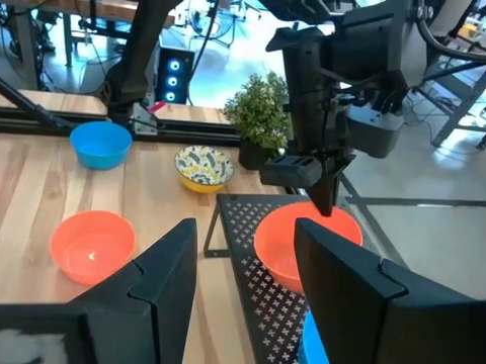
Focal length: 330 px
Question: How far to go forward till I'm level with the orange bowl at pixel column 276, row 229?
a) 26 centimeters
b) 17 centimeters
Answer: a)

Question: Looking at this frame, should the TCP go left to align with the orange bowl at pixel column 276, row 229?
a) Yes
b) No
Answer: b)

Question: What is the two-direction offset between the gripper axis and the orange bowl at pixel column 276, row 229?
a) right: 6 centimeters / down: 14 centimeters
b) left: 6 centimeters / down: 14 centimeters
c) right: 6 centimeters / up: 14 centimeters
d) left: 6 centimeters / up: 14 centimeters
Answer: a)

